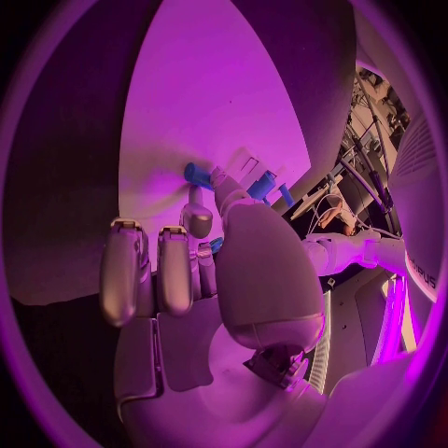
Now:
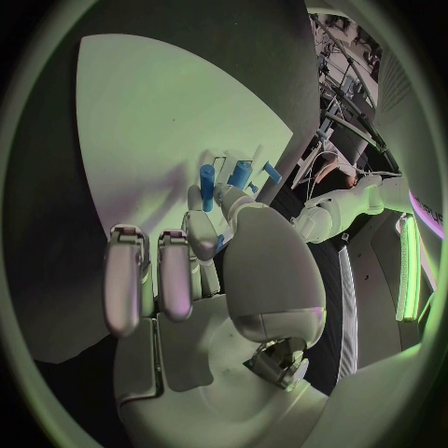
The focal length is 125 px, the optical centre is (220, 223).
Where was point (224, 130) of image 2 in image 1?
[263, 135]
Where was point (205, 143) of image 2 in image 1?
[245, 139]
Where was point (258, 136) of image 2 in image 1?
[284, 156]
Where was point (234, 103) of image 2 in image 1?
[279, 115]
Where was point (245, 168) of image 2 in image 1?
[270, 179]
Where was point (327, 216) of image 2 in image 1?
[324, 253]
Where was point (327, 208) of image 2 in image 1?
[325, 246]
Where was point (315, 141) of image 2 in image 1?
[324, 182]
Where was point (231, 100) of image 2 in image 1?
[277, 111]
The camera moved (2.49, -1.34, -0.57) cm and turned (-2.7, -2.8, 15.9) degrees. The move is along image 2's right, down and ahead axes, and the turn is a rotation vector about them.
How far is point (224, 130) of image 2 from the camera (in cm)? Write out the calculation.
Same point in image 1: (263, 135)
Lens distortion: too large to triangulate
Estimated depth ≈ 12.0 cm
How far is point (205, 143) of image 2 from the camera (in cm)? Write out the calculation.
Same point in image 1: (245, 139)
Lens distortion: too large to triangulate
Estimated depth ≈ 11.6 cm
